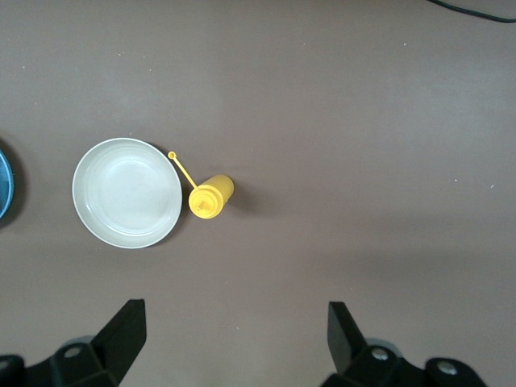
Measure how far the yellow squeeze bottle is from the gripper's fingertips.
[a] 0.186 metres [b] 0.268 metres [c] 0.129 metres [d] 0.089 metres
b
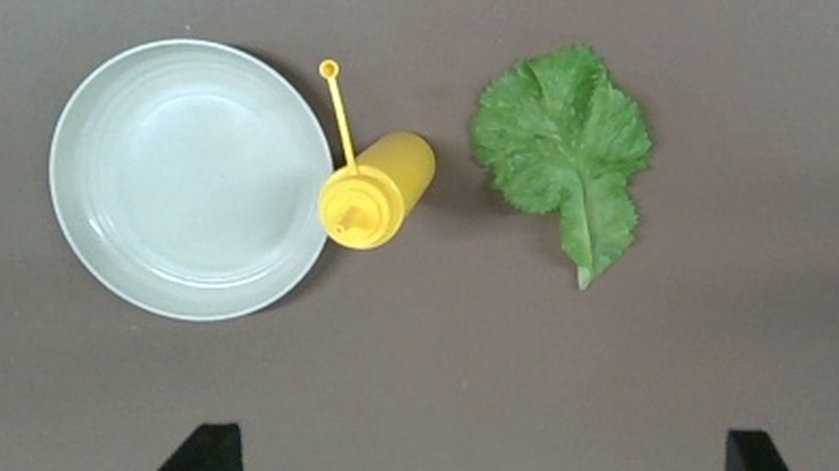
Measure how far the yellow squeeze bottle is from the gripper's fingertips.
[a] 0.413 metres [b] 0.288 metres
b
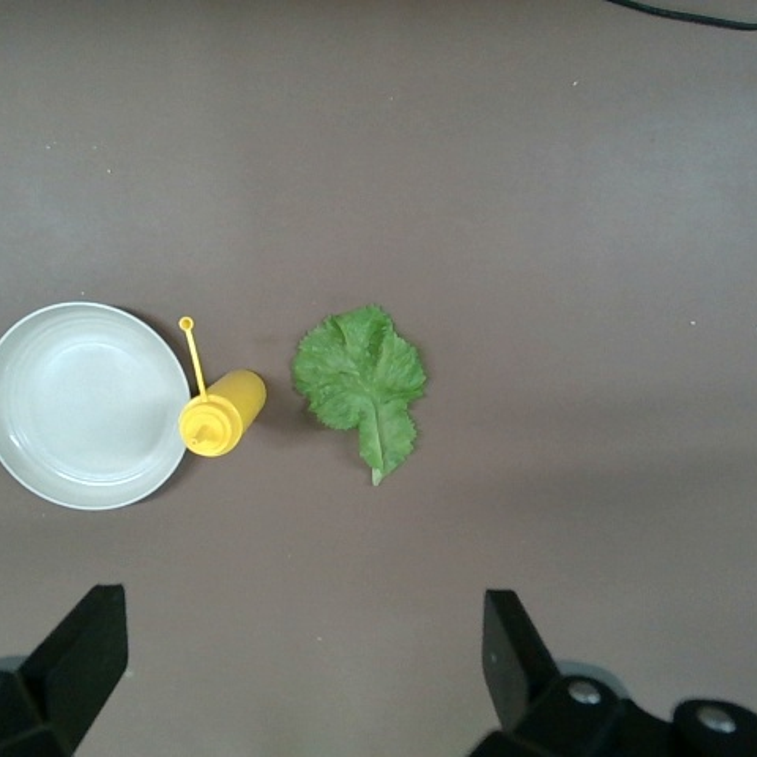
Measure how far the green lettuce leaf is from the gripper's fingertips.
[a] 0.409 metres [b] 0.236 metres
a
